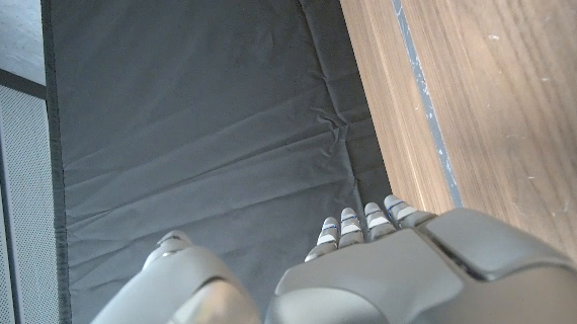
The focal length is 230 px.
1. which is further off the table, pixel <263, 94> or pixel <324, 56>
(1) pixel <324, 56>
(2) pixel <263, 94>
(2) pixel <263, 94>
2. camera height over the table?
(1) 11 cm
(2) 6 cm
(1) 11 cm
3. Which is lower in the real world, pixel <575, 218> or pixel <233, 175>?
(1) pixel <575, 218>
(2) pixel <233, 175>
(1) pixel <575, 218>
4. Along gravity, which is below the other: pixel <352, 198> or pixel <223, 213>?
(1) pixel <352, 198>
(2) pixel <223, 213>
(1) pixel <352, 198>
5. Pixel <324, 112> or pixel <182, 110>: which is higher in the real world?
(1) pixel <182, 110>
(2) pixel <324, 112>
(1) pixel <182, 110>
